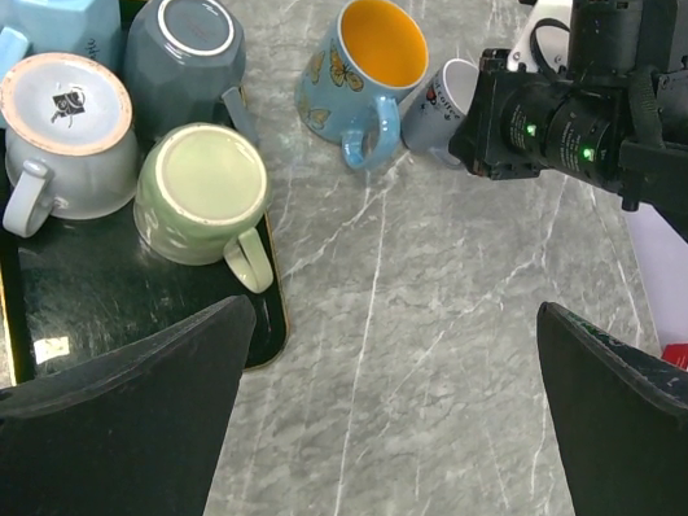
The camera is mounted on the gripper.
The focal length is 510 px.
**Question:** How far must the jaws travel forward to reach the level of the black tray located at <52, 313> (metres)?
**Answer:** Approx. 0.105 m

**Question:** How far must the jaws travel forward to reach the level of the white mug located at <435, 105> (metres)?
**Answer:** Approx. 0.324 m

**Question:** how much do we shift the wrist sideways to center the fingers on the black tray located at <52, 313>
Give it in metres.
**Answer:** Left by 0.247 m

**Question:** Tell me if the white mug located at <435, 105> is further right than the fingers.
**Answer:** Yes

